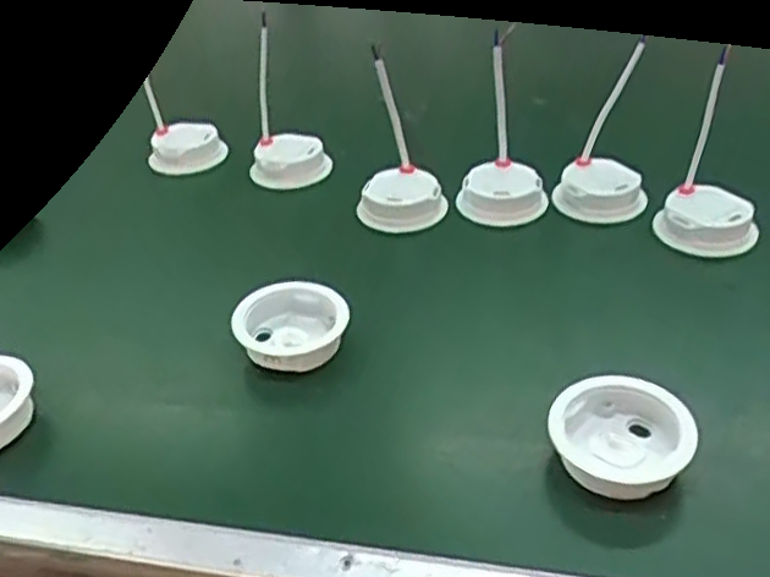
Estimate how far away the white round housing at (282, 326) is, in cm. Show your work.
Opposite edges: (230, 321), (349, 321)
Actual size ~ 7.8 cm
Size in pixels = 349 - 230 = 119 px
Focal length ~ 790 px
Distance = focal length * actual size / size in pixels = 790 * 7.8 / 119 = 51.8 cm
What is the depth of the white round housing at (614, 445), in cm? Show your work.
Opposite edges: (548, 435), (698, 435)
Actual size ~ 7.9 cm
Size in pixels = 698 - 548 = 150 px
Distance = focal length * actual size / size in pixels = 790 * 7.9 / 150 = 41.6 cm
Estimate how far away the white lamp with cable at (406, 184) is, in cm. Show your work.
Opposite edges: (371, 47), (446, 214)
Actual size ~ 14.1 cm
Size in pixels = sqrt((446 - 371)**2 + (214 - 47)**2) = 183 px
Distance = focal length * actual size / size in pixels = 790 * 14.1 / 183 = 60.9 cm
